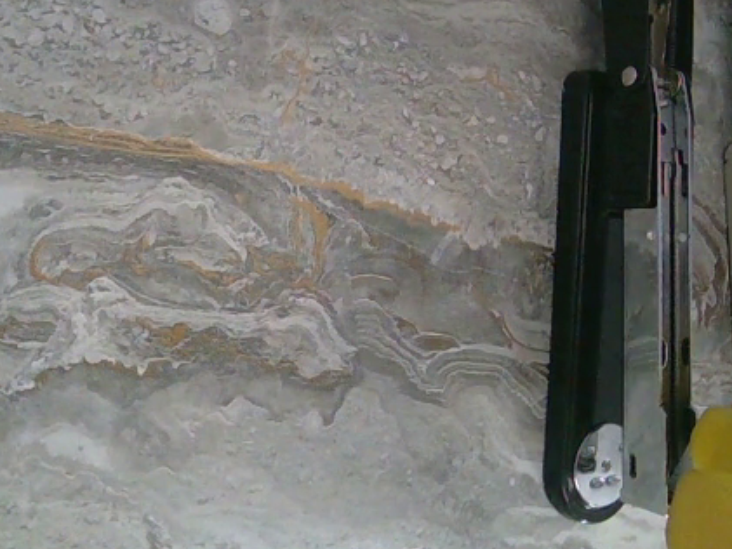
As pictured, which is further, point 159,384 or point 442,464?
point 442,464

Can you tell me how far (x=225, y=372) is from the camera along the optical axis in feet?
0.596

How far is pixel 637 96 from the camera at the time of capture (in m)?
0.217

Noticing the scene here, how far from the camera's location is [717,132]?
0.897 ft

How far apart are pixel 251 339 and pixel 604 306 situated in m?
0.120

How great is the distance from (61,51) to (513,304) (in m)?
0.154

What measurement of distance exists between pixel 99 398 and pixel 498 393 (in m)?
0.125

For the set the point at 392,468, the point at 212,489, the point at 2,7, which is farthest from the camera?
the point at 392,468

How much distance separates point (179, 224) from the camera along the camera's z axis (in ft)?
0.571

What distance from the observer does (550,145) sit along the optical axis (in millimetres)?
233

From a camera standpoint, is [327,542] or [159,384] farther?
[327,542]

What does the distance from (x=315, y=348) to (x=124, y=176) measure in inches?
2.77

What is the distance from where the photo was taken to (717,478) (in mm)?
88

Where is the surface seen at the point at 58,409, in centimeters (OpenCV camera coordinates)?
(-7.5, 3.3, 16.2)

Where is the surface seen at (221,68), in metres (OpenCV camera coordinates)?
(-0.038, -0.055, 0.177)

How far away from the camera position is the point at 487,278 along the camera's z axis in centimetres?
22.3

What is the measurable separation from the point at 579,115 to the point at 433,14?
61 mm

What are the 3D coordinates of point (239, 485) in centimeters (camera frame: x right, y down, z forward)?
(-3.5, 5.7, 18.5)

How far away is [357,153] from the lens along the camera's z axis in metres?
0.198

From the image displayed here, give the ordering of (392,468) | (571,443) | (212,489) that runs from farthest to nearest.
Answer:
(571,443) → (392,468) → (212,489)

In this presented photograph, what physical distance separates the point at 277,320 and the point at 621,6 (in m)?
0.150

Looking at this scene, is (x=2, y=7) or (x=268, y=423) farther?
(x=268, y=423)

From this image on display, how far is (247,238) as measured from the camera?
18.3cm
